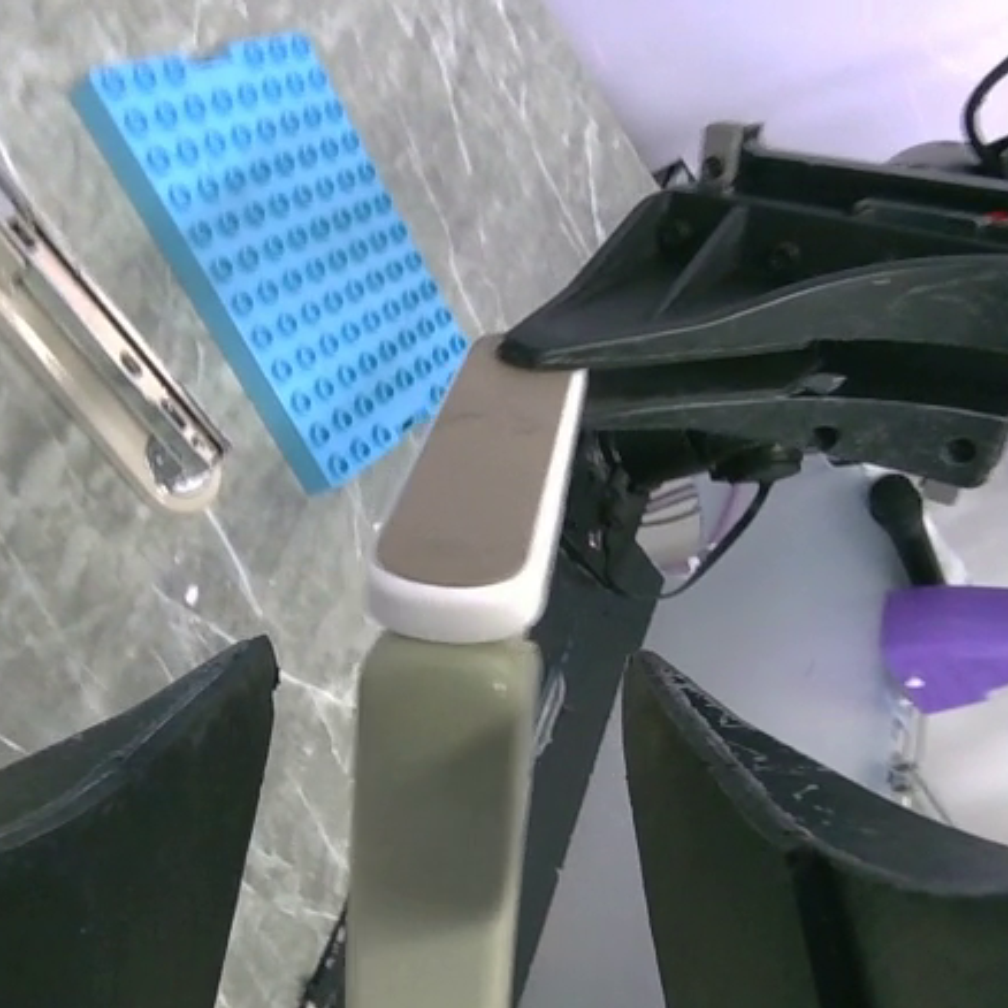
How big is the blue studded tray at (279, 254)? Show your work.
True size ≈ 18.7 cm
Edge pixels: (181, 56), (406, 431)
Size in pixels = sqrt((406 - 181)^2 + (431 - 56)^2) = 437 px
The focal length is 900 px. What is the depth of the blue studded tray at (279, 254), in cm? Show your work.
Distance = focal length * true size / size in pixels = 900 * 18.7 / 437 = 38.5 cm
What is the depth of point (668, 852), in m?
0.11
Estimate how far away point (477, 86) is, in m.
0.56
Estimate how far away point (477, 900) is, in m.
0.15
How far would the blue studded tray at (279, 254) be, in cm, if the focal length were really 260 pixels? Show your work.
Distance = focal length * true size / size in pixels = 260 * 18.7 / 437 = 11.1 cm
